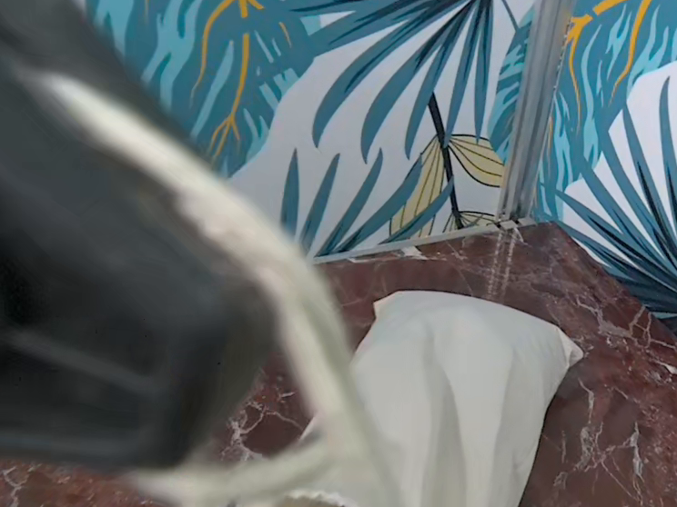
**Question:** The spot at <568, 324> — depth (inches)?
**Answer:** The depth is 23.7 inches.

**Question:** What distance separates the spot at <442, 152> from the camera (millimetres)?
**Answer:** About 752 millimetres.

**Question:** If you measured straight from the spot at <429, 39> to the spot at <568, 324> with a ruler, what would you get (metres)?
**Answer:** roughly 0.323 metres

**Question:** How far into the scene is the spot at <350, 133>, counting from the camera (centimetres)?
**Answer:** The depth is 69.6 centimetres.

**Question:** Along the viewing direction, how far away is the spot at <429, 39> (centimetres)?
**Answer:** Close to 66.9 centimetres.

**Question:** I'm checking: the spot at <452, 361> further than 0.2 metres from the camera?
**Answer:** Yes

